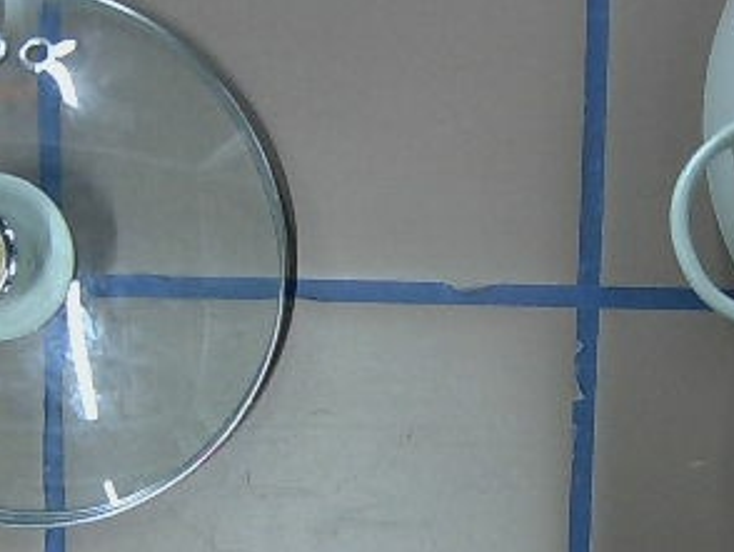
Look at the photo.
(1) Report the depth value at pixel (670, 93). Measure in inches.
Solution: 19.9in
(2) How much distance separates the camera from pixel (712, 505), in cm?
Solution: 50.6cm
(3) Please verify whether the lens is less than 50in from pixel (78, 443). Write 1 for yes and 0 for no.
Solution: 1
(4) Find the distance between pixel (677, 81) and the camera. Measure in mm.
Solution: 504mm
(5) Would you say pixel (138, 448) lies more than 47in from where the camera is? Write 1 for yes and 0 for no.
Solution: 0
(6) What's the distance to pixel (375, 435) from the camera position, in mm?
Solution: 527mm
